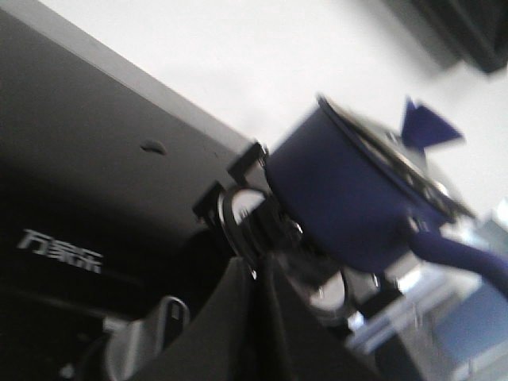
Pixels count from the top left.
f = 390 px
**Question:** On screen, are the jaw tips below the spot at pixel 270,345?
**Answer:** no

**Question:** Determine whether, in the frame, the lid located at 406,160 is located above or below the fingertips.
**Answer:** above

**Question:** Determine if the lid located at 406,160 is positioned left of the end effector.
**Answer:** no

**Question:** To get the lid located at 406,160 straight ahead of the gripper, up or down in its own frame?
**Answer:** down

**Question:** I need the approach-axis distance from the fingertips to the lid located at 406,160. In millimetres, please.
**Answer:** 177 mm

